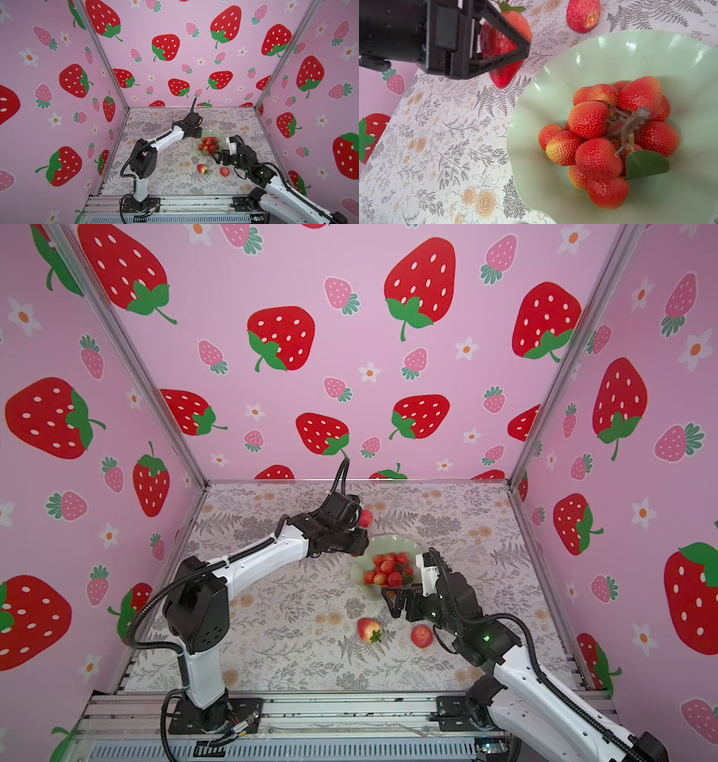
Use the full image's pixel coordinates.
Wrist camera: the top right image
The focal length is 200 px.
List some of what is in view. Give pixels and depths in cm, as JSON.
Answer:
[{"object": "round red fruit", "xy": [582, 11], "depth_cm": 34.9}, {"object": "pale green fruit bowl", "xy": [691, 66], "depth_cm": 22.4}, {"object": "reddish pear", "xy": [504, 48], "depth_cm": 17.9}]

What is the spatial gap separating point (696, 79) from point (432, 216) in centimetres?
42.1

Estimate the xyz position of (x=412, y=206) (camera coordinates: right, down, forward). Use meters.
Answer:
(-0.263, 0.184, 0.367)

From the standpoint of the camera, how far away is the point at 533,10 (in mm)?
503

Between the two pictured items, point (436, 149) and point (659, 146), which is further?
point (436, 149)

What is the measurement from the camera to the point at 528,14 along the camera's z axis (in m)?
0.504

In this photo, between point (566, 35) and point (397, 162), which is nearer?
point (566, 35)

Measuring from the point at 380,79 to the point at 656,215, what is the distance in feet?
2.640

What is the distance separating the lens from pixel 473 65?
15.9 centimetres

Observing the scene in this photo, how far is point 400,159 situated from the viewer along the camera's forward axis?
464 millimetres

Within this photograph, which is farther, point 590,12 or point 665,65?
point 590,12

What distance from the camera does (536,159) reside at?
0.256 meters

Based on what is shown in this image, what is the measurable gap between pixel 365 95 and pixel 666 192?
0.800 metres

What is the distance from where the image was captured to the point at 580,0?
350 mm

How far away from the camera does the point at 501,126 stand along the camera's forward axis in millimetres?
367

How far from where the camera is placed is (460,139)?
400mm

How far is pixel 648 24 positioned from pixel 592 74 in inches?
4.98

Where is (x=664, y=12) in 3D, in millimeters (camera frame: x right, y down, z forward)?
(181, -134, 335)
